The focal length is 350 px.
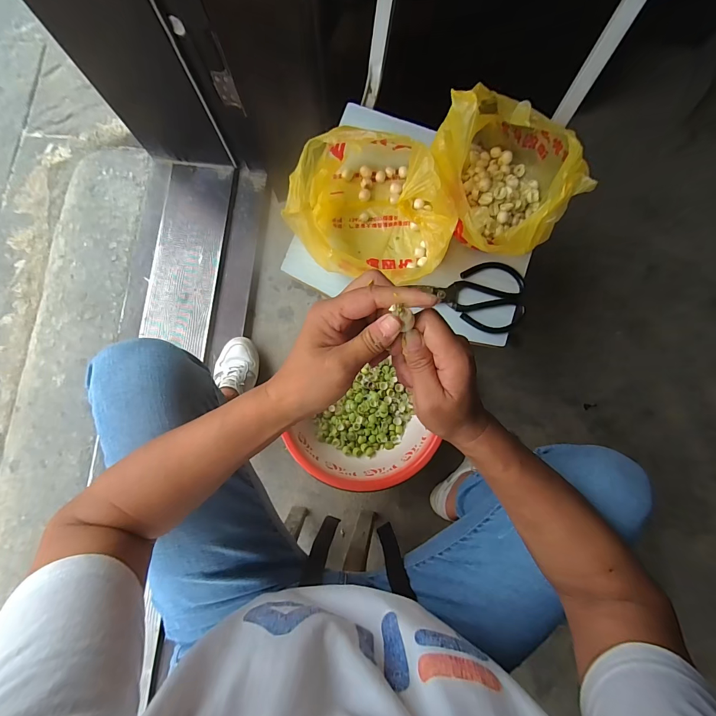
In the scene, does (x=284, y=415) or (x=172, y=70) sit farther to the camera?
(x=172, y=70)

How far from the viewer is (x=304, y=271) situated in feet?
1.674

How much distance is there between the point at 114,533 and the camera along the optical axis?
10.78 inches

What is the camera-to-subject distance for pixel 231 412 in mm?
274

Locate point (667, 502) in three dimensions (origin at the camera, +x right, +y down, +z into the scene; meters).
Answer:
(0.783, 0.366, 0.883)

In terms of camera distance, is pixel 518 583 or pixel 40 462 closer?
pixel 518 583

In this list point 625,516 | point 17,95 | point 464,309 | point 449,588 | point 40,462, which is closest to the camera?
point 625,516

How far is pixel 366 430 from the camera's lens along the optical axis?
81.2cm

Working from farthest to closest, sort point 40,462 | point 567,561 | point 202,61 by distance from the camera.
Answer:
point 40,462 → point 202,61 → point 567,561

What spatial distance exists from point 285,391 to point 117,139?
117.4 cm

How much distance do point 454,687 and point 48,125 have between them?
154.5 centimetres

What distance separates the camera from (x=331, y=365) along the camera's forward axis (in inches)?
9.51

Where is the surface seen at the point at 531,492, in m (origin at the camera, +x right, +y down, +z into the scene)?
(0.144, 0.112, 0.290)

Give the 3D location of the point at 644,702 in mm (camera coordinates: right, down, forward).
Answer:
(168, 202, 205)

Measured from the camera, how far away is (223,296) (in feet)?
2.780

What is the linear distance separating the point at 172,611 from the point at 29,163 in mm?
1276

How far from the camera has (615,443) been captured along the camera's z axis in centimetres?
88.5

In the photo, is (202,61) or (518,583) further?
(202,61)

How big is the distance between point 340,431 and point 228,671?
594 mm

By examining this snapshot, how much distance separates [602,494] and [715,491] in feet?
2.822

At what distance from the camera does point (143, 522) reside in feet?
0.933

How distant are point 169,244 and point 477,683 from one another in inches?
37.79

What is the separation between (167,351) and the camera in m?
0.353
